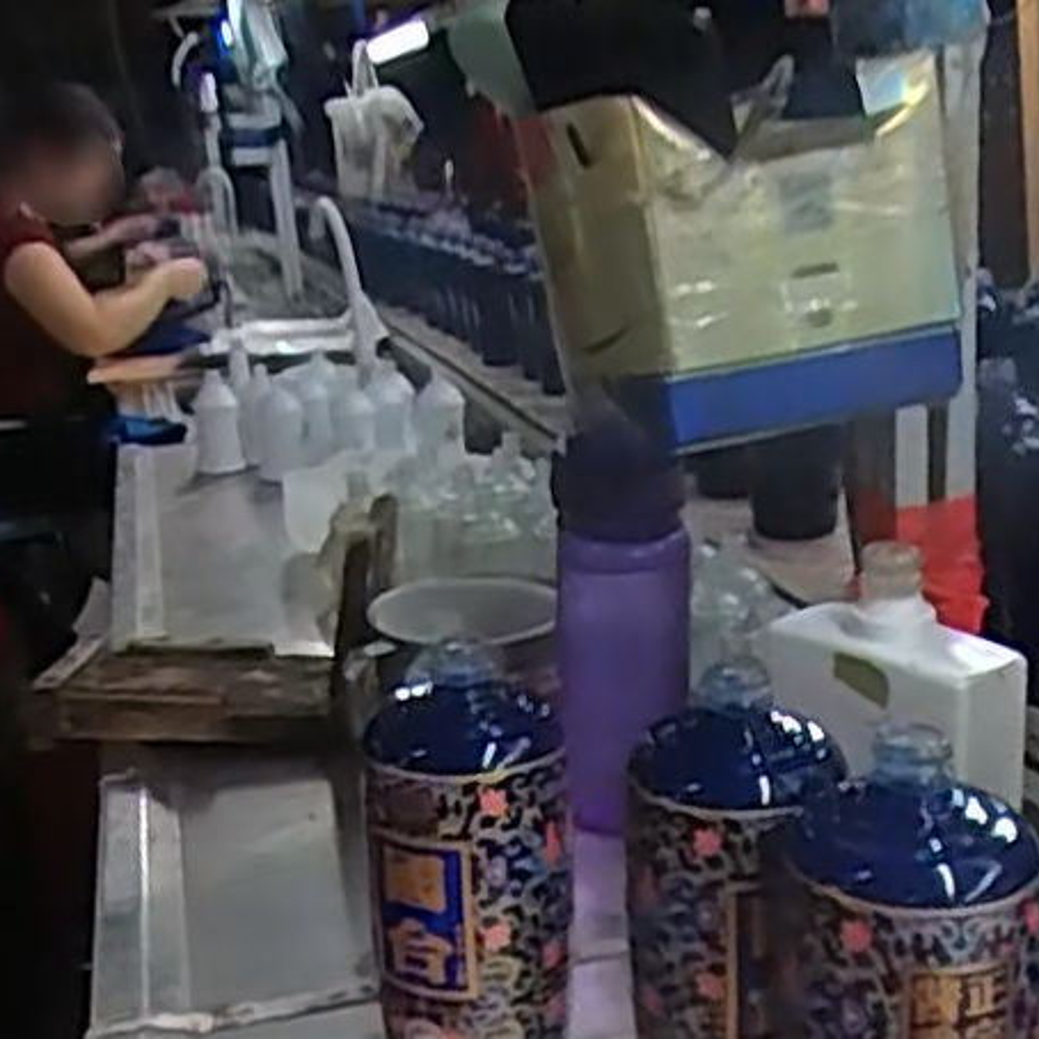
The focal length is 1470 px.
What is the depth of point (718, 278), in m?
0.565
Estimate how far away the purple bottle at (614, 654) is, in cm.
80.6
